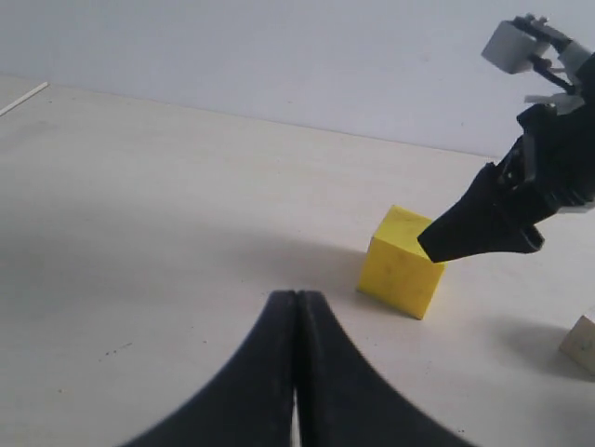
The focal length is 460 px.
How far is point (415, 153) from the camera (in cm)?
66.1
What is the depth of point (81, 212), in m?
0.433
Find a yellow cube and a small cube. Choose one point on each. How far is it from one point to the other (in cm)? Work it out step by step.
Yellow cube: at (400, 275), depth ≈ 37.3 cm
Small cube: at (577, 345), depth ≈ 36.9 cm
Gap in the image plane ≈ 15.0 cm
Depth gap = 37.3 - 36.9 = 0.4 cm
Total distance = √(gap in the image plane² + depth gap²) = √(15.0² + 0.4²) = 15.0 cm
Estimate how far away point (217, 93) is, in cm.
65.8
